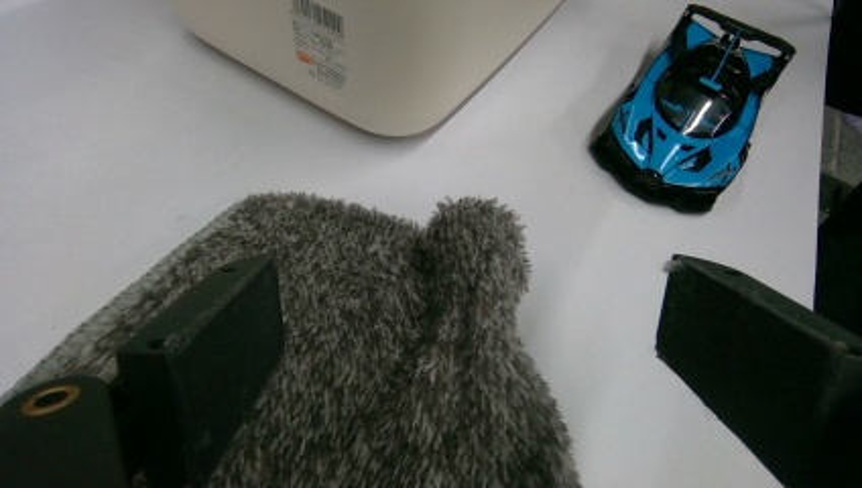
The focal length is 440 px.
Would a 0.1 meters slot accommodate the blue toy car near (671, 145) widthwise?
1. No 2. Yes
2
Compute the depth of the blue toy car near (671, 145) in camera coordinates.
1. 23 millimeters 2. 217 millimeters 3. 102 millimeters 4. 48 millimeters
2
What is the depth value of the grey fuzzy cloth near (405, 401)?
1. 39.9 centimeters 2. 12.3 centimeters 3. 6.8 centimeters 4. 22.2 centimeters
2
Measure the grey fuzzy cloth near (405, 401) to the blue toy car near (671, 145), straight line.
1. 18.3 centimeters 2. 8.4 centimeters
1
